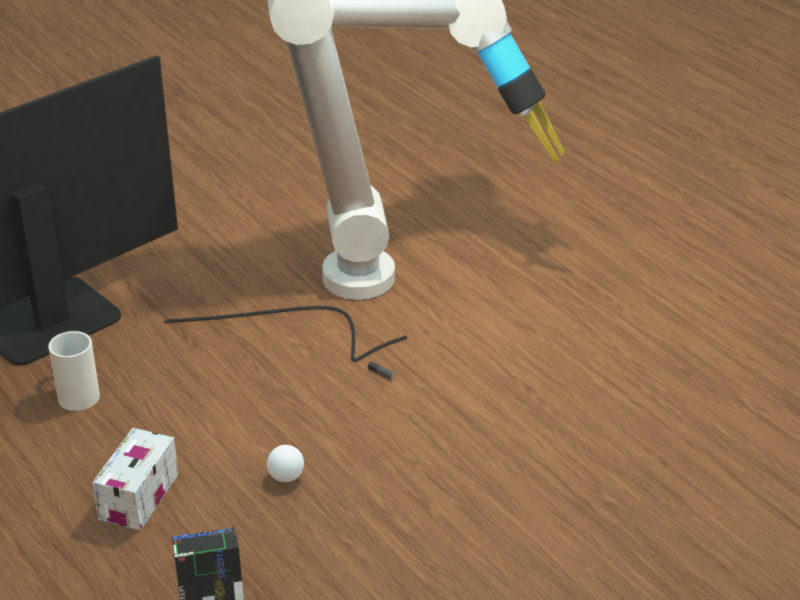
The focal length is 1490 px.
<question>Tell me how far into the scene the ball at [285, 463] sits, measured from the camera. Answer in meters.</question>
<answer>Roughly 2.26 m.</answer>
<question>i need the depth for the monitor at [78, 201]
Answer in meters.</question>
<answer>Roughly 2.55 m.</answer>
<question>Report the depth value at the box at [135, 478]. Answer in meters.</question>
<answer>Roughly 2.19 m.</answer>
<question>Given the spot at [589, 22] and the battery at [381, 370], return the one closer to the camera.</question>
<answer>The battery at [381, 370].</answer>
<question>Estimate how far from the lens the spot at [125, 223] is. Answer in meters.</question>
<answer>Roughly 2.64 m.</answer>
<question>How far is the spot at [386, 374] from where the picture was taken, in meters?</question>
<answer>Roughly 2.49 m.</answer>
